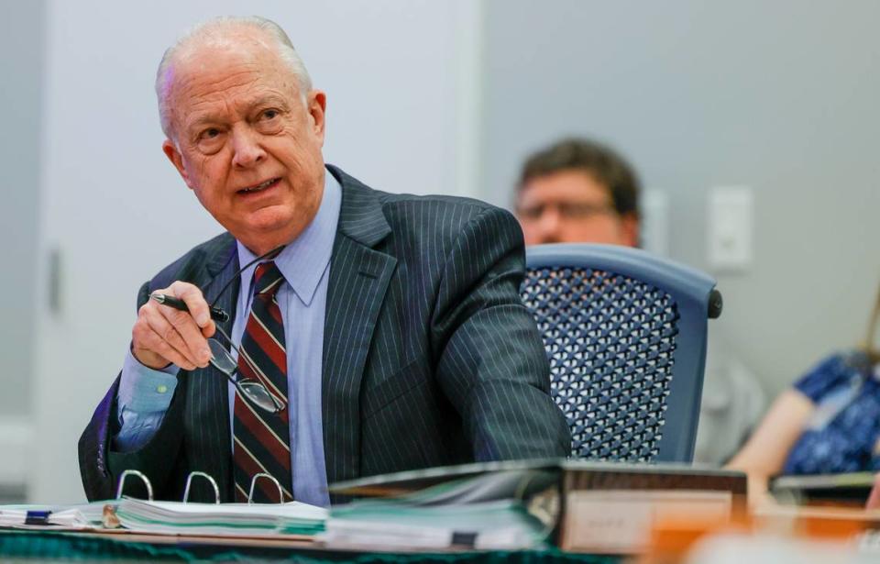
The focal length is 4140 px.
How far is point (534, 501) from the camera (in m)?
3.004
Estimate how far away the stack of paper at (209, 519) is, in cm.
325.3
